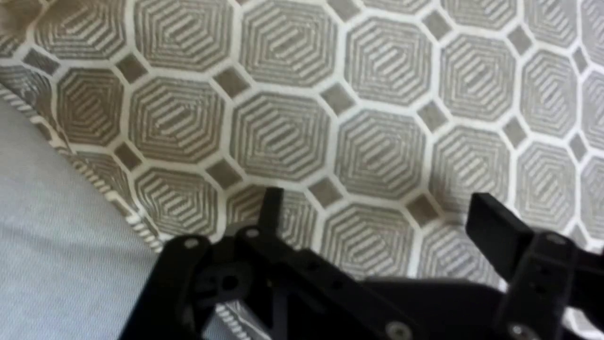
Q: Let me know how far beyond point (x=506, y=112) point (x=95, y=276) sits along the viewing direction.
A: 62 mm.
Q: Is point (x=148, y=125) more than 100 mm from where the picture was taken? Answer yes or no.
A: Yes.
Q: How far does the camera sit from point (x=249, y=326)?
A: 195 mm.
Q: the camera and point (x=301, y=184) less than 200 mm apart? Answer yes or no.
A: Yes.
